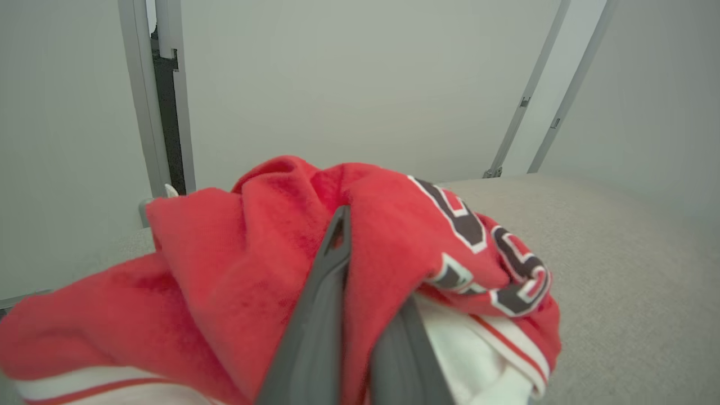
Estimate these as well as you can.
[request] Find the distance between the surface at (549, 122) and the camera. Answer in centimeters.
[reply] 94.6 cm
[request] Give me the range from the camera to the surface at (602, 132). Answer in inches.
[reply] 31.7 in
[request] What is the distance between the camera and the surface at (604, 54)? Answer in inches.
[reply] 30.5 in
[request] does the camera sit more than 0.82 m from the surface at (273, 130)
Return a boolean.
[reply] false
